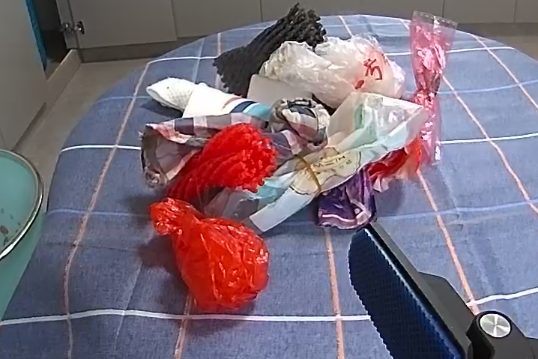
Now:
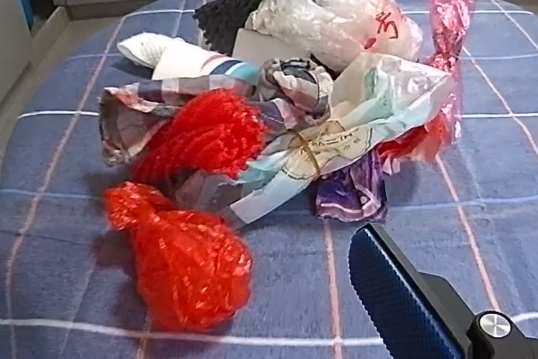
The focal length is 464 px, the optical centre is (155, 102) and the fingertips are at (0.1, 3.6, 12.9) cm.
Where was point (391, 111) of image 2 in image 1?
[375, 137]
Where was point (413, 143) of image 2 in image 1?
[398, 165]
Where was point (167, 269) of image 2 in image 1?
[206, 258]
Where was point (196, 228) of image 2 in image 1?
[226, 228]
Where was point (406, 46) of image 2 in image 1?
[389, 86]
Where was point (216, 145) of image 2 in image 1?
[239, 166]
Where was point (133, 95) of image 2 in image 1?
[171, 130]
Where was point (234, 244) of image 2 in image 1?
[255, 240]
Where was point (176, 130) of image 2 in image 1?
[205, 157]
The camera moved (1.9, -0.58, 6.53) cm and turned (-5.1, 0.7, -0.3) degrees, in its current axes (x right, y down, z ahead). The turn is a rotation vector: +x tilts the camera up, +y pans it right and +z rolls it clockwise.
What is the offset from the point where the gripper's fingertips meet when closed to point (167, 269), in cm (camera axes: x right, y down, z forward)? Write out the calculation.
In image 1: (206, 258)
Lens distortion: small
Corrected for the turn = (206, 258) rotated by (5.1, -0.7, 0.3) degrees = (198, 213)
Disparity in y = 213 - 269 = -56 px
Pixels from centre = 213 - 102 = 111 px
Depth = (focal length × move down - pixels from centre × move ahead) / disparity = (464 × (-0.58) - 111 × 6.53) / (-56) = (-269.12 - 724.83) / (-56) = -993.95 / (-56) = 17.7 cm
Right of the camera ≈ 0.5 cm
Down from the camera ≈ 6.7 cm
From the fingertips = (right, down, depth) - fingertips = (0.5, 6.7, 17.7) - (0.1, 3.6, 12.9) = (0.4, 3.1, 4.8) cm
Between the fingers? no
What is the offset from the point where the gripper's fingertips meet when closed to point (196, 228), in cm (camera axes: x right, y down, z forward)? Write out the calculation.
In image 1: (226, 228)
Lens distortion: small
Corrected for the turn = (226, 228) rotated by (5.1, -0.7, 0.3) degrees = (218, 185)
Disparity in y = 185 - 228 = -43 px
Pixels from centre = 185 - 102 = 83 px
Depth = (focal length × move down - pixels from centre × move ahead) / disparity = (464 × (-0.58) - 83 × 6.53) / (-43) = (-269.12 - 541.99) / (-43) = -811.11 / (-43) = 18.9 cm
Right of the camera ≈ 1.7 cm
Down from the camera ≈ 5.3 cm
From the fingertips = (right, down, depth) - fingertips = (1.7, 5.3, 18.9) - (0.1, 3.6, 12.9) = (1.6, 1.7, 6.0) cm
Between the fingers? no
